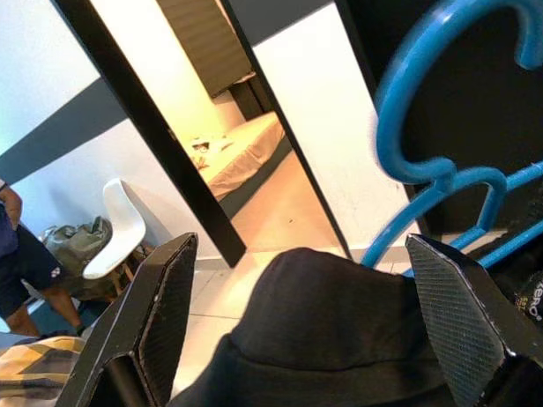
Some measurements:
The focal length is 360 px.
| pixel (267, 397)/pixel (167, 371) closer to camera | pixel (167, 371) |
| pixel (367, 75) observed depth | 938 mm |
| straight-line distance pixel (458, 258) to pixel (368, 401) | 59 mm |
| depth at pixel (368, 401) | 116 mm |
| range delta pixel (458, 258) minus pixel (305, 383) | -26 mm |
